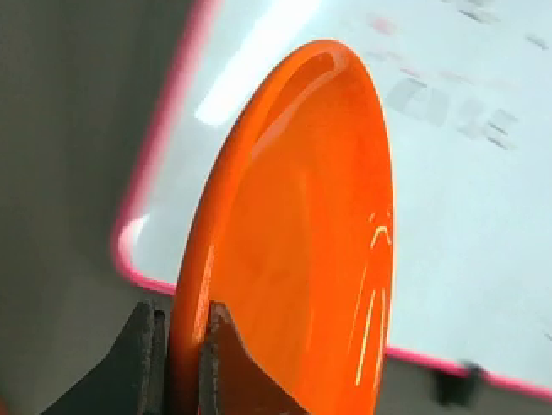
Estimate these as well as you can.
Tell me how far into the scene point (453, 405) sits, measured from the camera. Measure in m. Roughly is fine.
Maybe 0.50m.

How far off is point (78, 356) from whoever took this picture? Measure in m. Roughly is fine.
Maybe 0.36m.

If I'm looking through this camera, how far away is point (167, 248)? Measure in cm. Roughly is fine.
The camera is 37cm from point (167, 248).

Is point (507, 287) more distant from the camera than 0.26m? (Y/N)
Y

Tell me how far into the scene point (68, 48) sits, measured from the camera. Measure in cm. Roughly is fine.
Depth: 44cm.

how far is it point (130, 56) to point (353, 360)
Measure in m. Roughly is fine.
Approximately 0.31m.

